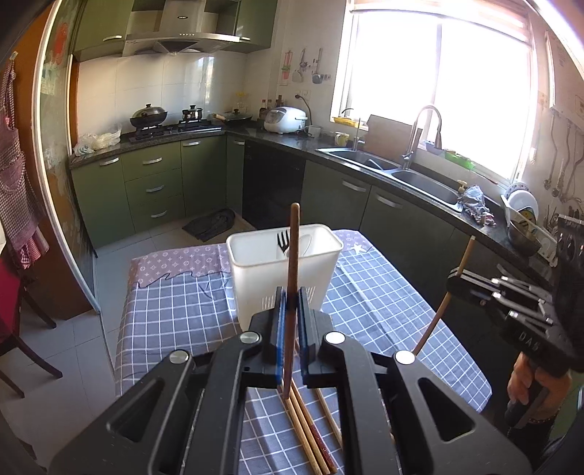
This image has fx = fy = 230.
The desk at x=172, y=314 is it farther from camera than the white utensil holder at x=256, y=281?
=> Yes
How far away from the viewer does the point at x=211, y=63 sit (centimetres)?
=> ~161.9 cm
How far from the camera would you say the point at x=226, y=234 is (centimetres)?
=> ~182.2 cm
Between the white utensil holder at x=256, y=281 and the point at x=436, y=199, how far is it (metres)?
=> ~0.863 m
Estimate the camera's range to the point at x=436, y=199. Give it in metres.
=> ~0.783 m
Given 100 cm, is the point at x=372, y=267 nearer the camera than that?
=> Yes
